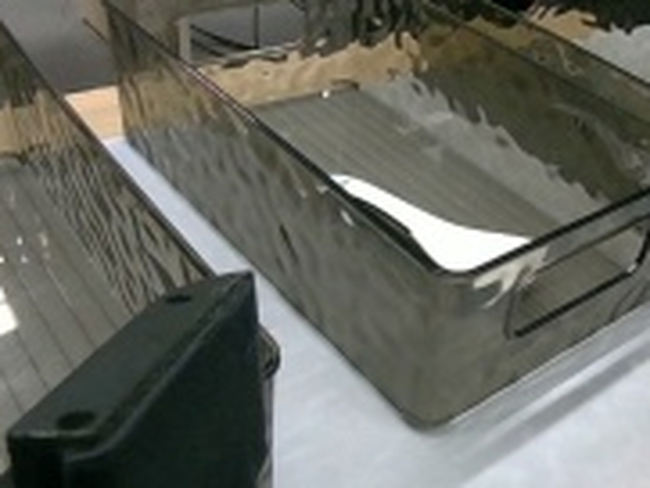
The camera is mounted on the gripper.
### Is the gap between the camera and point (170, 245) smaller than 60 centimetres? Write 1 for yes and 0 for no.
1

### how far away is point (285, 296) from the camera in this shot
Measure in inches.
About 13.4 inches

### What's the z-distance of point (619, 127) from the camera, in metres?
About 0.342 metres

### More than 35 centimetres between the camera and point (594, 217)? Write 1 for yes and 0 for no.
0

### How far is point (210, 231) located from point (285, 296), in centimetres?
About 6.2 centimetres

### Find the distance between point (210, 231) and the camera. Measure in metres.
About 0.383 metres

